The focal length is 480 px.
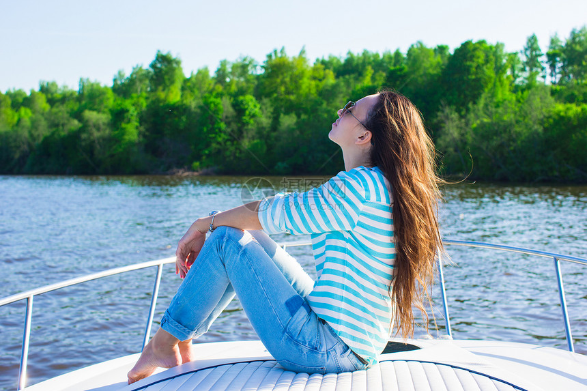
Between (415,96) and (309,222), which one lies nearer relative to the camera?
(309,222)

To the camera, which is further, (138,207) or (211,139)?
(211,139)

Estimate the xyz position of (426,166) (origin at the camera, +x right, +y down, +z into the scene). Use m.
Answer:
(0.52, -0.11, 1.85)

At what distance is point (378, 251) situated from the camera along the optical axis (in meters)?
1.72

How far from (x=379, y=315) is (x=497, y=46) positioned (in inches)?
2655

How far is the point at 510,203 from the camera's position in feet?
81.5

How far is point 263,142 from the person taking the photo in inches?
1927

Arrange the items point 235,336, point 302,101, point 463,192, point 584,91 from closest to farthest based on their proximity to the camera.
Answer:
point 235,336
point 463,192
point 584,91
point 302,101

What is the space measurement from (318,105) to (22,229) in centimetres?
3944

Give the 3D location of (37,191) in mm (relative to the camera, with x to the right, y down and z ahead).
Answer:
(-17773, -285, 33219)

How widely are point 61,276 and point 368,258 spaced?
11211 mm

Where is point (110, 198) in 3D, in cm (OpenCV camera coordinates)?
(-1129, 17, 2955)

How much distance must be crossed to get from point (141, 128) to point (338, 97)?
23.5m

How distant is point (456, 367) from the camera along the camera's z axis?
182 centimetres

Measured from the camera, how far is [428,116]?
45.5m

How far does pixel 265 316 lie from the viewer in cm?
176

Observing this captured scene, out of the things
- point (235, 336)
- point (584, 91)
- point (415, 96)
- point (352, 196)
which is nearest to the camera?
point (352, 196)

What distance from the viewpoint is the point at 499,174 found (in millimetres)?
36719

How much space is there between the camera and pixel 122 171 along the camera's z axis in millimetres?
56406

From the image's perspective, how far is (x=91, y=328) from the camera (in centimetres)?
802

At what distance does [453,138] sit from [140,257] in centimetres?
3021

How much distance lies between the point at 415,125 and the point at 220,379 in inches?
47.7

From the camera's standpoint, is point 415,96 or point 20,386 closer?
point 20,386
